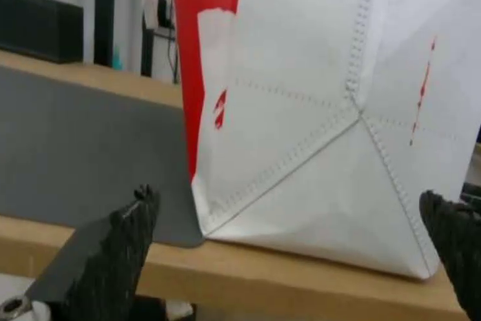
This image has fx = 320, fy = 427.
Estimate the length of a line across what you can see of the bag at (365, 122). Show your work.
Actual size ≈ 22.8 cm
Opposite edges: (186, 122), (480, 122)
Apparent size = 480 - 186 = 294 px
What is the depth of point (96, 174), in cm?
30.3
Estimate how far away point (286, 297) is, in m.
0.226
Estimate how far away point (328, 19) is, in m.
0.217
